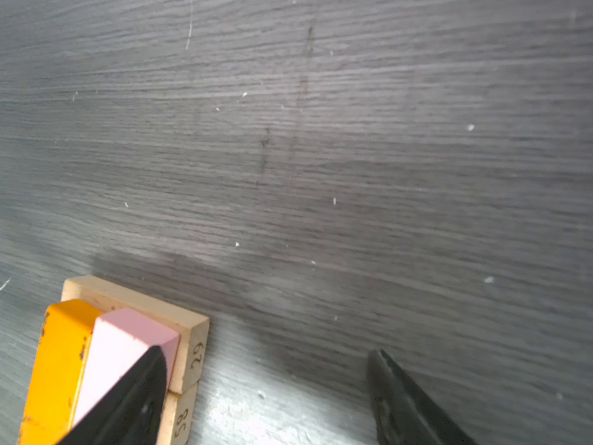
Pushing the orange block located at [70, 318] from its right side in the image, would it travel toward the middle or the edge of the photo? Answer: the edge
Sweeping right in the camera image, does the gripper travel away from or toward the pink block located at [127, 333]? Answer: away from
